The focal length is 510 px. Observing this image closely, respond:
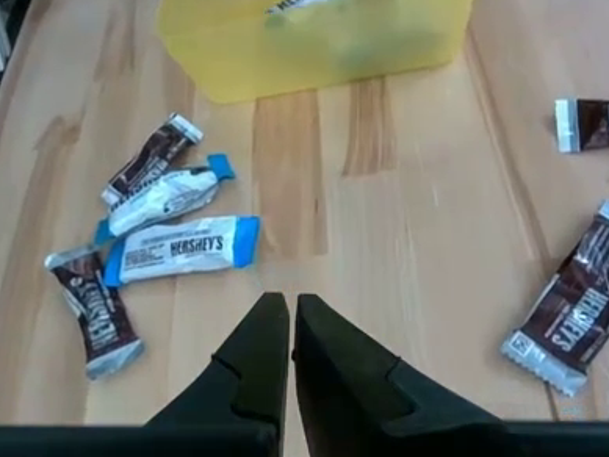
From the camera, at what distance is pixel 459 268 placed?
25.6 centimetres

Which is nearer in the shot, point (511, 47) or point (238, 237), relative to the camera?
point (238, 237)

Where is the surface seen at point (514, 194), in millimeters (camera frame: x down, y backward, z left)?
(-17, -270, -106)

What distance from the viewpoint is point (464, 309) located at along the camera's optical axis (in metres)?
0.25

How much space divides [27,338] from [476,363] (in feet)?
0.81

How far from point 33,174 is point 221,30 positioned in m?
0.18

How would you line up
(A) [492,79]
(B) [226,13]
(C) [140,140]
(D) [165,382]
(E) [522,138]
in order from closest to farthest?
(D) [165,382], (E) [522,138], (A) [492,79], (C) [140,140], (B) [226,13]

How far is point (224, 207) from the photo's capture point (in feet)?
0.99

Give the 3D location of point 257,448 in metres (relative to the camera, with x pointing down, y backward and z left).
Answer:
(0.015, -0.034, 0.003)

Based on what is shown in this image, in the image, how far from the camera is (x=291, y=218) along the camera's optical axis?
29.0cm

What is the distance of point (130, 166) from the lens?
0.32 meters

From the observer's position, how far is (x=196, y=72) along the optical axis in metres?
0.32

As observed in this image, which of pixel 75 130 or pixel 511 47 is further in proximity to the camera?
pixel 75 130

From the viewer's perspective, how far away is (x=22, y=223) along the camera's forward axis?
1.088ft

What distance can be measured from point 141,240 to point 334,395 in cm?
23.3

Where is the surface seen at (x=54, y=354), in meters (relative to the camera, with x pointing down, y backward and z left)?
(0.072, -0.276, 0.144)

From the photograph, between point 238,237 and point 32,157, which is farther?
point 32,157

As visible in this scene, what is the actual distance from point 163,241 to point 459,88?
0.20 metres

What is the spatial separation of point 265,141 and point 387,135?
75 millimetres

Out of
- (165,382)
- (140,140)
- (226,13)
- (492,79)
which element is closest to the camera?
(165,382)

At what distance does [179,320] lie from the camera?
27.2cm

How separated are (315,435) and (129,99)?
34.1 cm

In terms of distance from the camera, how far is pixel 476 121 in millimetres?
298
